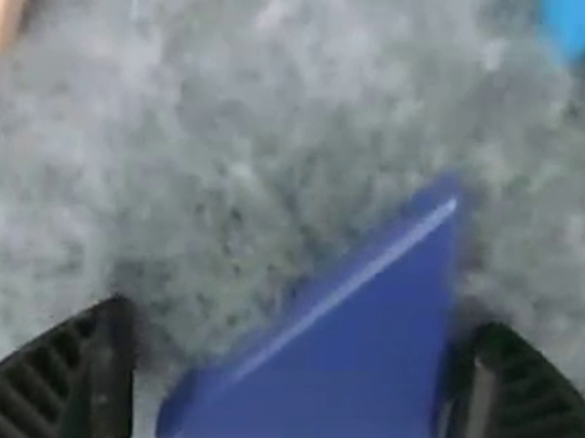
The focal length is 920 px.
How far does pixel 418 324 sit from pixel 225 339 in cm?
2.5

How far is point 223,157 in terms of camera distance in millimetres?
108

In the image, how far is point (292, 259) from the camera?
0.113m

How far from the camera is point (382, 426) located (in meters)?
0.114

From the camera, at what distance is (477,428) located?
0.354 feet

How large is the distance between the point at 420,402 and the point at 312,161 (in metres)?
0.032

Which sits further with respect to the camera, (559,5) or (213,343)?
(213,343)

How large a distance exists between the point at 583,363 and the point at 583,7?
47mm

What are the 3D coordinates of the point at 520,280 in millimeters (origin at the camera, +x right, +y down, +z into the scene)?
(27, 7, 115)

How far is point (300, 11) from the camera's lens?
10.2 centimetres

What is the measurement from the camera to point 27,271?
11.3 cm

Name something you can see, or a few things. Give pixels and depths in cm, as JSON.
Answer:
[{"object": "dark blue triangle", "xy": [337, 420], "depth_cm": 11.3}]

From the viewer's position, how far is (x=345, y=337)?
0.360 ft

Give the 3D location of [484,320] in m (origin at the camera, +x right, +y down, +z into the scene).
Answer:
(0.023, 0.013, 0.117)

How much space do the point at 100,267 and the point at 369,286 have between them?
0.033 metres

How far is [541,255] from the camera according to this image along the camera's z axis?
0.114 metres
